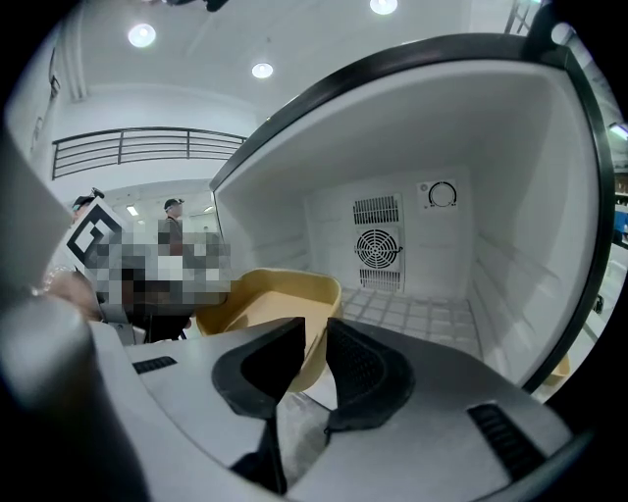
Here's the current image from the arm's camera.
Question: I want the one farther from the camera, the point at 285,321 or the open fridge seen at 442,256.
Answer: open fridge seen at 442,256

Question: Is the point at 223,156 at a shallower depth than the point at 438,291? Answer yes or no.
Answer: no

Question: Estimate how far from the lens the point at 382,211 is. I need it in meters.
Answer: 0.258

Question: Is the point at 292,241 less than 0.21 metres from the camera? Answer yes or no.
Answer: no

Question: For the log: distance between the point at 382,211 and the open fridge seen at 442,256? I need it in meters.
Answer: 0.134

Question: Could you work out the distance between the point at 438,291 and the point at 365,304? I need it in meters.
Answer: 0.141

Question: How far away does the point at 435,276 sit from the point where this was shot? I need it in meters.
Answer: 0.222

